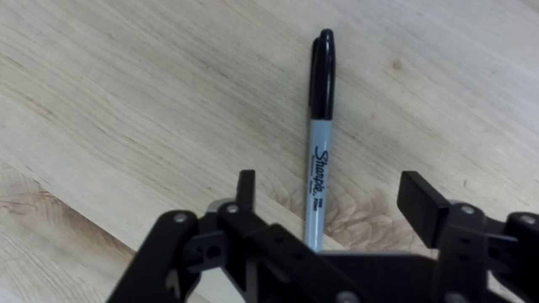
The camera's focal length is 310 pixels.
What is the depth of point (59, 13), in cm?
19.9
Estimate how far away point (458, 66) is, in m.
0.175
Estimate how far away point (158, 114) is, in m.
0.199
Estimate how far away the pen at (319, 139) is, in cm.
18.3
